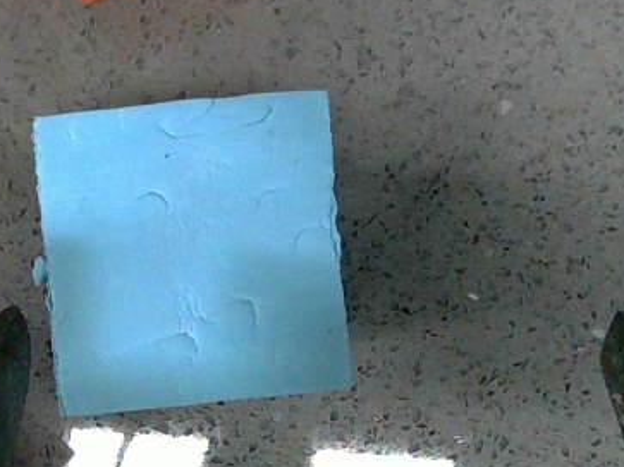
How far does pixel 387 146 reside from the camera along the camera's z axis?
196 mm

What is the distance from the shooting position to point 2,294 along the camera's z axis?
18.0cm

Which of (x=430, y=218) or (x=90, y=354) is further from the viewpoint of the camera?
(x=430, y=218)

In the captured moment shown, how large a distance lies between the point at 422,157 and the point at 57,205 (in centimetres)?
10.8

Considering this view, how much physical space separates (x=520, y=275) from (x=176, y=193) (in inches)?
4.36

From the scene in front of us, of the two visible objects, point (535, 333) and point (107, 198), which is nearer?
point (107, 198)

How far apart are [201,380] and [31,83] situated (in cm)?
10.8

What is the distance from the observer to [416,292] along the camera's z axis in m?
0.194

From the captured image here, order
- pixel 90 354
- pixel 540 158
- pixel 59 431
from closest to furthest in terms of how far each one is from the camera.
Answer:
pixel 90 354
pixel 59 431
pixel 540 158

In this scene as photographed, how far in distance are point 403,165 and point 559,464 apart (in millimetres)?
92

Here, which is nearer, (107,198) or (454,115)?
(107,198)

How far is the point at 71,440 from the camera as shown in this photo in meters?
0.180

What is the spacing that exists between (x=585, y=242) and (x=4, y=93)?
16.9 centimetres

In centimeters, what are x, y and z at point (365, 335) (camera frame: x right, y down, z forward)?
(1.4, 2.8, 19.2)

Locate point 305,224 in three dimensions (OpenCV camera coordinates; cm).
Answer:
(-0.1, -0.2, 13.0)

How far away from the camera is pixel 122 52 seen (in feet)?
0.620

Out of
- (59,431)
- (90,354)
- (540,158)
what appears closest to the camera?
(90,354)

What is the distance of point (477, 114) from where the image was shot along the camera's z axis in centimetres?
20.1

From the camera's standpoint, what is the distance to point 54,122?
0.126m

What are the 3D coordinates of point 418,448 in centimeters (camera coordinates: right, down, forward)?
(2.9, 5.8, 19.1)

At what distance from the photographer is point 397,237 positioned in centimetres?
19.4

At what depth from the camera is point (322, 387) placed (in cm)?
13.0
